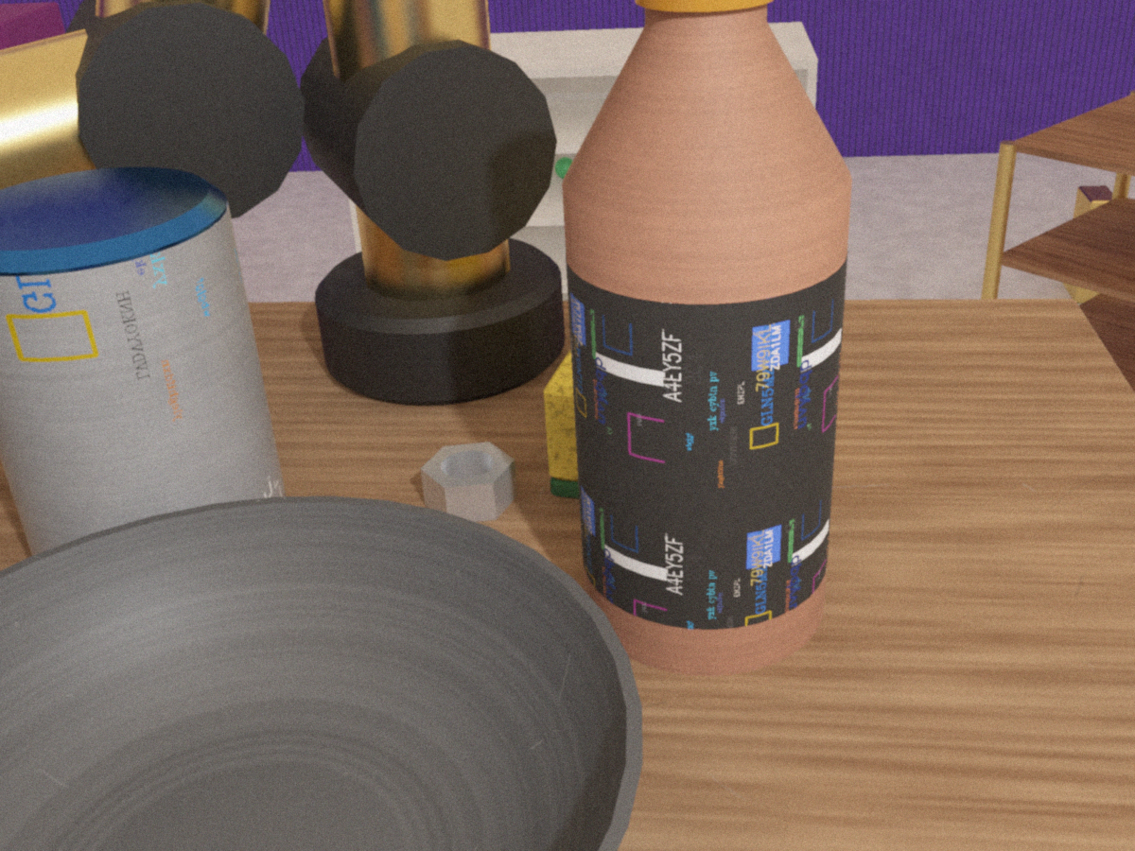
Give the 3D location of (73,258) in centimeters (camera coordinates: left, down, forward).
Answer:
(11.8, -4.0, 28.4)

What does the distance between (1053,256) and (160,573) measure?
139.0cm

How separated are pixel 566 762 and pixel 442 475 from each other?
14.0 centimetres

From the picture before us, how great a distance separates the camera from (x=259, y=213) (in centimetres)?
360.2

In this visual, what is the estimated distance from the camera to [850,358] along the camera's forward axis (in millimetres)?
456

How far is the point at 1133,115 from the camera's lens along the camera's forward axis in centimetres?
148.5

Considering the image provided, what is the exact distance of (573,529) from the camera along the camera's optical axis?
0.36 meters

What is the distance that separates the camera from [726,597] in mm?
292

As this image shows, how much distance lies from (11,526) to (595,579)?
19.9 centimetres

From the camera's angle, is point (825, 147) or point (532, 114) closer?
point (825, 147)

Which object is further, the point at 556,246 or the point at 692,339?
the point at 556,246

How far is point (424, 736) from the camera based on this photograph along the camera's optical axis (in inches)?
10.97

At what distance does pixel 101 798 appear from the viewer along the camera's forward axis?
0.890ft

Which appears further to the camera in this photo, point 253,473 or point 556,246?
point 556,246

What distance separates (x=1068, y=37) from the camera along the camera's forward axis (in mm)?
3549

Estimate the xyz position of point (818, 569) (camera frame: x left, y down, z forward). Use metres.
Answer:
(-0.064, 0.037, 0.306)

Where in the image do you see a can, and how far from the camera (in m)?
(126, 354), 0.297 m

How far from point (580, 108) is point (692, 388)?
2156mm
